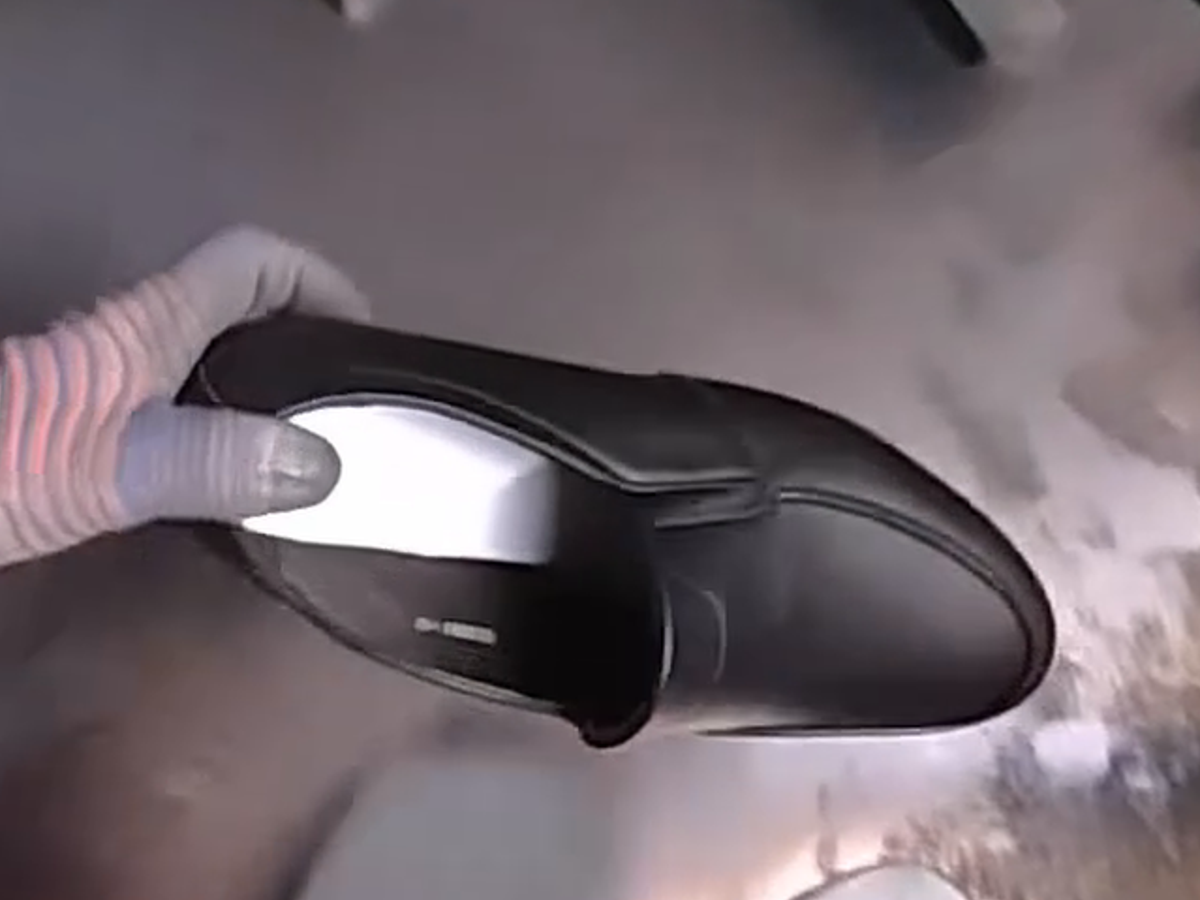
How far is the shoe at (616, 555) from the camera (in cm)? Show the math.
Opposite edges: (230, 531), (1054, 658)
True span across the line of sight: about 26.1 cm
Apparent span = sqrt((1054 - 230)^2 + (658 - 531)^2) = 834 px
Focal length: about 1350 px
Depth = focal length * true span / apparent span = 1350 * 26.1 / 834 = 42.2 cm
